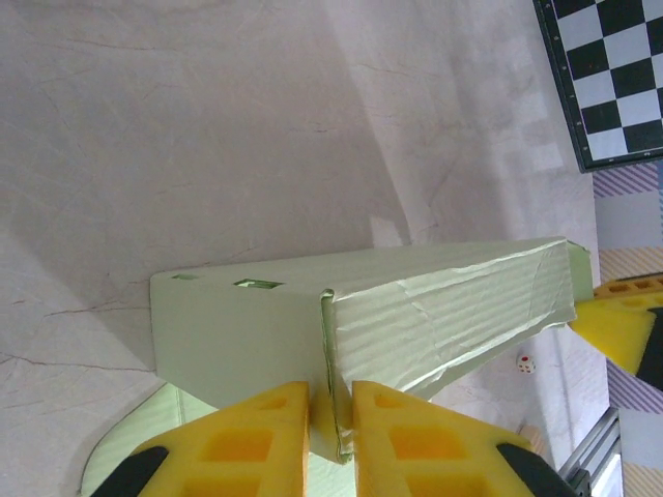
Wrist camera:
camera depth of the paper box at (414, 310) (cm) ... 11.1
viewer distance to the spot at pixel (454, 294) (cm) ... 12.4
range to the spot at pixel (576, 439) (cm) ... 51.4
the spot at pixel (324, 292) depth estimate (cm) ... 9.3
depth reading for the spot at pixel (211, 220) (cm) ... 17.9
